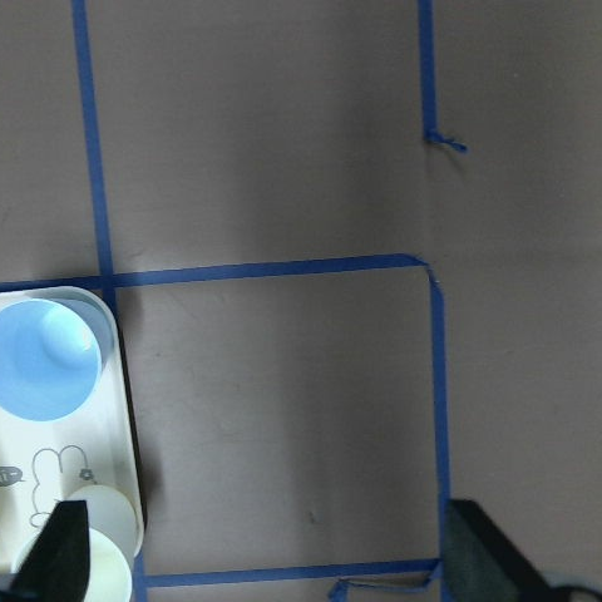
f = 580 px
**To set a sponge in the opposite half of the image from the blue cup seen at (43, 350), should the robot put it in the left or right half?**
Right

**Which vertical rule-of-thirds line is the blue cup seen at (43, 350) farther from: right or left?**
Right

